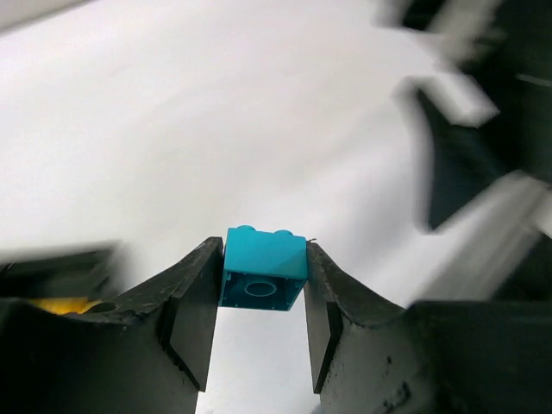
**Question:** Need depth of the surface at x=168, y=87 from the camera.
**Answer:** It's about 531 mm away.

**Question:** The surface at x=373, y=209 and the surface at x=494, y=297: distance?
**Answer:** Somewhere around 222 mm.

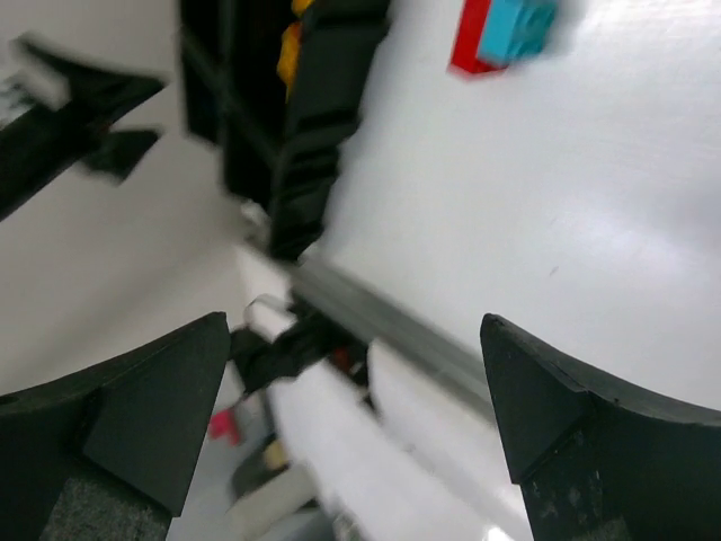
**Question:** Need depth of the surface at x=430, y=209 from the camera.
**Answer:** It's about 376 mm away.

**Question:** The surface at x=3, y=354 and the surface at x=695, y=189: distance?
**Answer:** Somewhere around 846 mm.

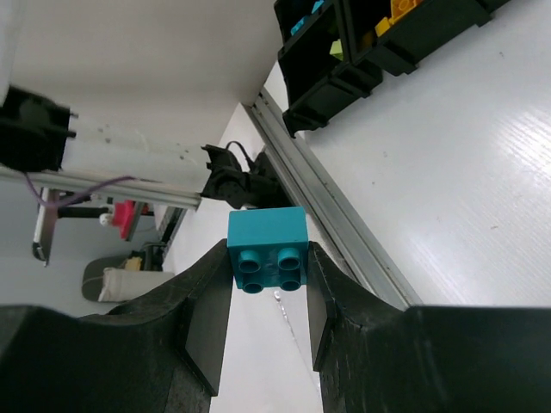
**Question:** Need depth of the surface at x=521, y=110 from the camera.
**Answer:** It's about 317 mm away.

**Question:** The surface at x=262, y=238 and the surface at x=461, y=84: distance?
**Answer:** Somewhere around 348 mm.

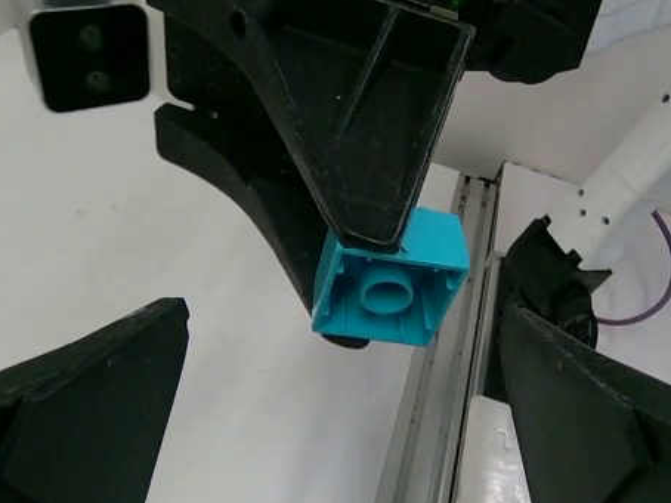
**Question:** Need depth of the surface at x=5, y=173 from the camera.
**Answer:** It's about 679 mm away.

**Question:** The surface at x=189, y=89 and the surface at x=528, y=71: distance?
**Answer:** Somewhere around 161 mm.

